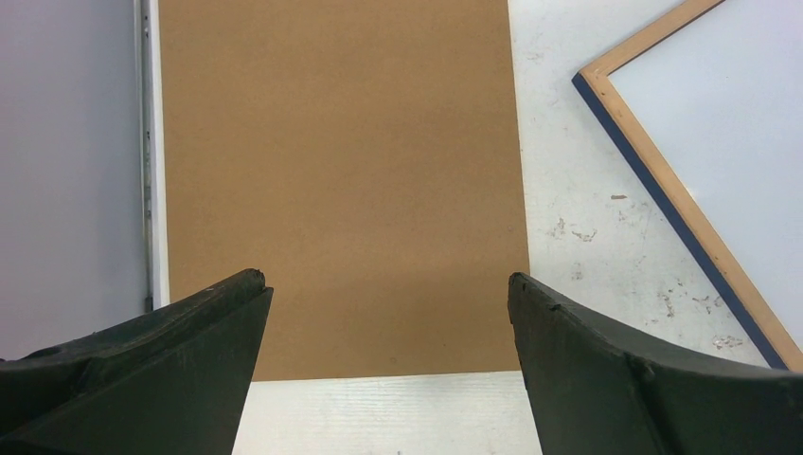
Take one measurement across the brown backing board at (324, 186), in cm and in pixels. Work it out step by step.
True size ~ 30.5 cm
Edges: (167, 192), (521, 179)
Size in pixels = sqrt((521 - 167)**2 + (192 - 179)**2) = 354 px
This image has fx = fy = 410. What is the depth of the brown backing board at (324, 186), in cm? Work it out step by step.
Depth = focal length * true size / size in pixels = 410 * 30.5 / 354 = 35.3 cm
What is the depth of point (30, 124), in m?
0.289
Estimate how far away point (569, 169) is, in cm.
33.4
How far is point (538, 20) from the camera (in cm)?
34.1
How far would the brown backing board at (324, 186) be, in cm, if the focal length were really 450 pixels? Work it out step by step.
Depth = focal length * true size / size in pixels = 450 * 30.5 / 354 = 38.8 cm
